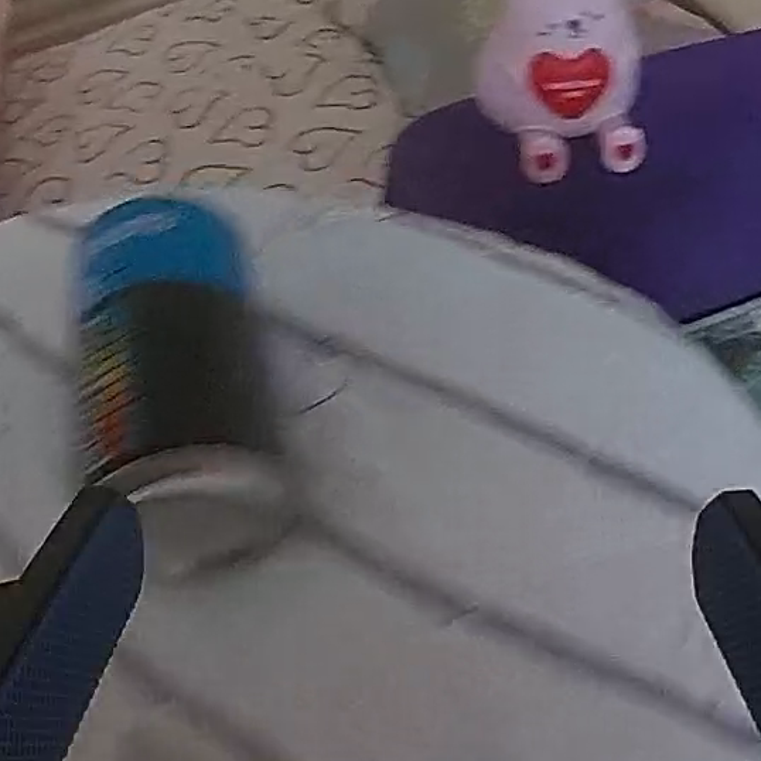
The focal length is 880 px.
**Would you mind estimating how wide the can near x=174, y=402 is?
a: 2.6 centimeters
b: 0.6 centimeters
c: 5.4 centimeters
d: 1.3 centimeters**
c

**Straight-line distance, the purple cushion near x=756, y=120 to the can near x=174, y=402?
a: 315.1 centimeters
b: 173.6 centimeters
c: 95.7 centimeters
d: 52.7 centimeters**
d

**Looking at this photo, is the purple cushion near x=756, y=120 or the can near x=174, y=402 farther from where the picture was taken?
a: the purple cushion
b: the can**
a

